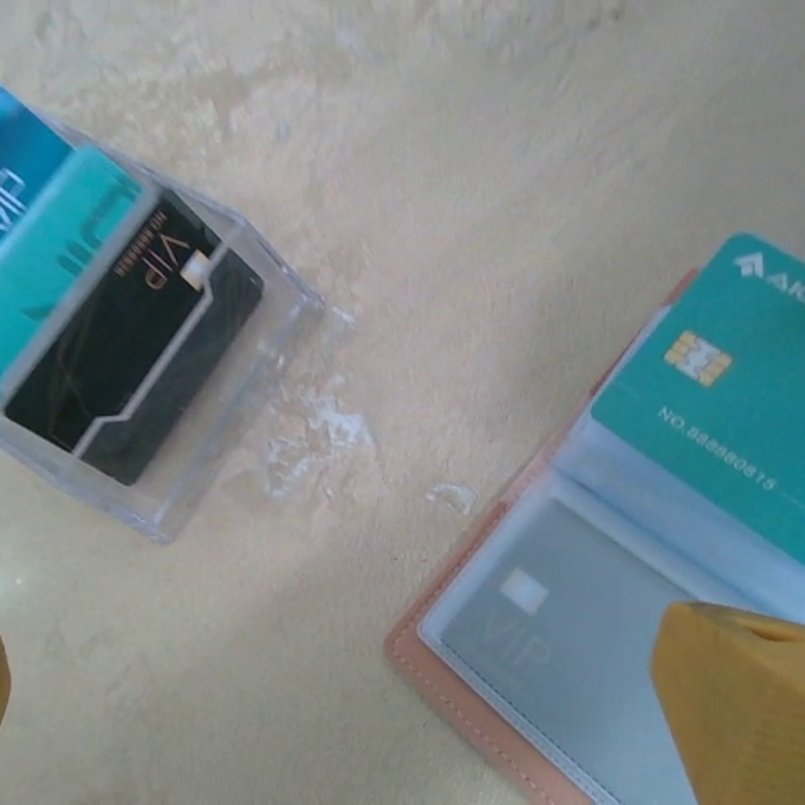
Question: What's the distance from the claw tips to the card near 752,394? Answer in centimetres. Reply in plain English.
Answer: From the fingertips, the distance to the card near 752,394 comes to 9.8 cm.

